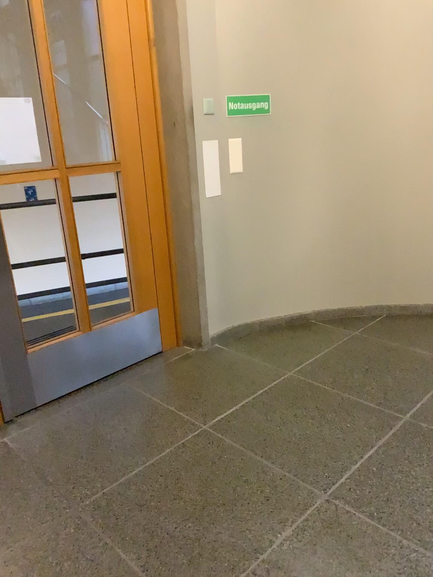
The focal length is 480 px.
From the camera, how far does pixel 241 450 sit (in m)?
2.11

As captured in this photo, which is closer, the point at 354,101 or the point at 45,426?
the point at 45,426

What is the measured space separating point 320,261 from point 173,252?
110 centimetres

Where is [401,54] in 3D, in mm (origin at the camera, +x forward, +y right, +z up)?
(3021, 1171, 1438)

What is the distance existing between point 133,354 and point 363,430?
56.3 inches

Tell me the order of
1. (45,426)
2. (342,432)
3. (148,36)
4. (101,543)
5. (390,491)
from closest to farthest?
(101,543), (390,491), (342,432), (45,426), (148,36)

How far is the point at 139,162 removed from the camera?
9.14 ft

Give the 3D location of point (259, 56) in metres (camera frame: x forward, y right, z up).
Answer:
(2.90, 0.27, 1.37)

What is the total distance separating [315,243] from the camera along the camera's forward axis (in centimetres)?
336

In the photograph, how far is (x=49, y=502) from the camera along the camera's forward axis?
188 centimetres

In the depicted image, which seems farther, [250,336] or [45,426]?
[250,336]

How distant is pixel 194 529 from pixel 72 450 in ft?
2.45

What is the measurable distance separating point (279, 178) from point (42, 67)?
5.11ft

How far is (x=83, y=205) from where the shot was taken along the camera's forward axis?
11.8ft

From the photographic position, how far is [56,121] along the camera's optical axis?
244 centimetres

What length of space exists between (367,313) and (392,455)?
1.61 meters

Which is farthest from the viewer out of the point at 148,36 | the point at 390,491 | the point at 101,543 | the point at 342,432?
the point at 148,36

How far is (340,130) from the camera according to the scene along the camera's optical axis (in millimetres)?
3146

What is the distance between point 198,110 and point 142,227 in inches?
30.3

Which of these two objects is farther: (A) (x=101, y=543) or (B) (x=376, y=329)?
(B) (x=376, y=329)

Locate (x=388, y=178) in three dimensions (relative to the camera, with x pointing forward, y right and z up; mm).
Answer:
(3258, 1171, 708)

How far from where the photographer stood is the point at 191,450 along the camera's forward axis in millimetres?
2133

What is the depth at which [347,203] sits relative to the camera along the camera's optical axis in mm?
3303
